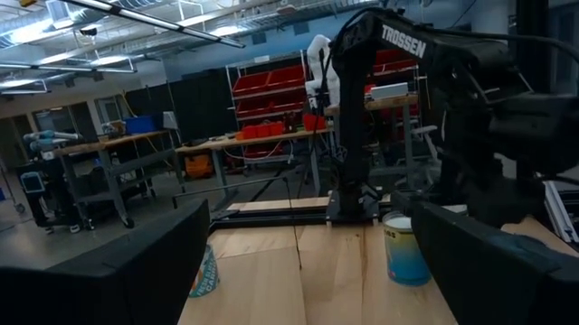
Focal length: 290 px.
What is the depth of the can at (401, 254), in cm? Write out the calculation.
Physical span ≈ 11.6 cm
Edges: (387, 214), (413, 285)
Span in the image = √((413 − 387)² + (285 − 214)²) = 76 px
Depth = focal length × physical span / span in the image = 290 × 11.6 / 76 = 44.3 cm
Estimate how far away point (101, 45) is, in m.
4.705
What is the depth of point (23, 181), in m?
3.171
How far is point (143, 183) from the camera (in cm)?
381.4
